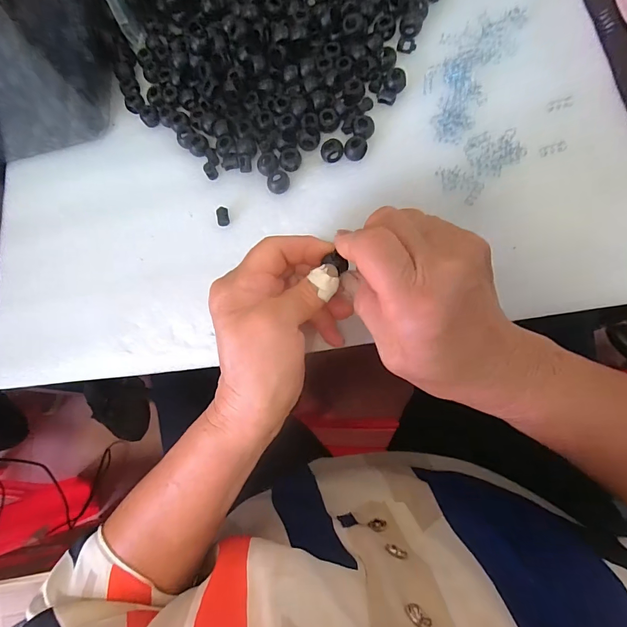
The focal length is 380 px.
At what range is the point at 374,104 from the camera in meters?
0.322

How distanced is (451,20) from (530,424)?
319 millimetres

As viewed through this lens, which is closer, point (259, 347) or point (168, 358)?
point (259, 347)

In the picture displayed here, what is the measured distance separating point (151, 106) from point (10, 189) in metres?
0.155

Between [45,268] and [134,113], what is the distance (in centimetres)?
16.2

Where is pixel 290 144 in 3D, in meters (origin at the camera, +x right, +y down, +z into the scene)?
(-0.021, -0.135, 0.313)

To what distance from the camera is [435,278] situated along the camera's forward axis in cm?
19.2

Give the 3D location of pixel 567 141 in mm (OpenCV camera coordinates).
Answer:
(177, -121, 300)

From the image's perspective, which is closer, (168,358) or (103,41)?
(168,358)

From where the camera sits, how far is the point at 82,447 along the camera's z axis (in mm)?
984

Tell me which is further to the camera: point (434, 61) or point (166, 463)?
point (434, 61)

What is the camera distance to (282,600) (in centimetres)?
18.6

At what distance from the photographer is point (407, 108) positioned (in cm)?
32.0

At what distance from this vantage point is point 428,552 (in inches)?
9.13

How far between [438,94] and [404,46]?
0.177 feet

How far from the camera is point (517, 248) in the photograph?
11.26 inches

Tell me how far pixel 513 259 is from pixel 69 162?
384mm

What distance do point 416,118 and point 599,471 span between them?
27.0cm

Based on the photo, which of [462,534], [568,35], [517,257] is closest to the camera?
[462,534]

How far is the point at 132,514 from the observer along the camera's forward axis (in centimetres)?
24.5

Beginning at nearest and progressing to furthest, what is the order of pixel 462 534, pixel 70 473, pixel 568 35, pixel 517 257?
pixel 462 534, pixel 517 257, pixel 568 35, pixel 70 473

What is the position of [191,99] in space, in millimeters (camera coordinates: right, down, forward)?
(-109, -186, 332)

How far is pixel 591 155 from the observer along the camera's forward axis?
11.71 inches
